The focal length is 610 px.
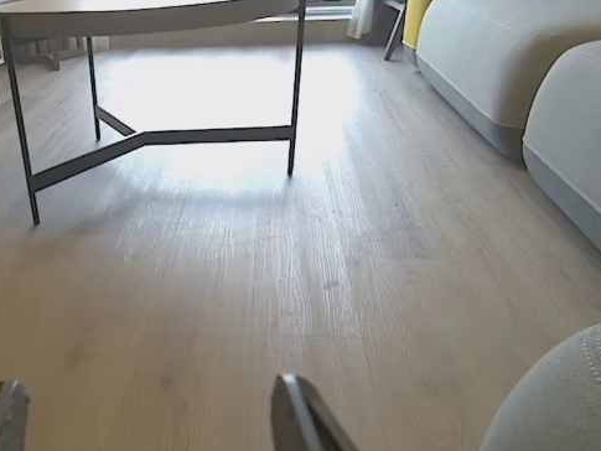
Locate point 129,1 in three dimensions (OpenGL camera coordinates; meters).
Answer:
(-0.362, 0.480, -1.321)

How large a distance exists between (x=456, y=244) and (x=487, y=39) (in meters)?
0.742

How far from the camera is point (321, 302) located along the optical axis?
1.111 m

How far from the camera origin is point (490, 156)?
1.804 m

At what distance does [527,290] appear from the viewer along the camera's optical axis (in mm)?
1182

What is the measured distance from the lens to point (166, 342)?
0.978 meters

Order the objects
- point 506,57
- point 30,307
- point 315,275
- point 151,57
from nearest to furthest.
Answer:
point 30,307 → point 315,275 → point 506,57 → point 151,57

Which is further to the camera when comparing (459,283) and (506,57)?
(506,57)

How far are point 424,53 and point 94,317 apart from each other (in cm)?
178.3

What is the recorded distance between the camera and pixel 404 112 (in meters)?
2.190

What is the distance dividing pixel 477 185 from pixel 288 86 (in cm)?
110.8

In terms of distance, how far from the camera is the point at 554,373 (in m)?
0.469

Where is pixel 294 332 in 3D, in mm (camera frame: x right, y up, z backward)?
(-9, -176, -1027)

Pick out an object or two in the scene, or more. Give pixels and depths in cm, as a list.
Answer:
- round coffee table (138, 8): 122.4 cm

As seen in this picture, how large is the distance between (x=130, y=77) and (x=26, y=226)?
1.554m

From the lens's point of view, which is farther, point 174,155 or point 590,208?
point 174,155

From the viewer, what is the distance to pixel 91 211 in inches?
56.49

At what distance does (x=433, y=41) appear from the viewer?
2.361 metres
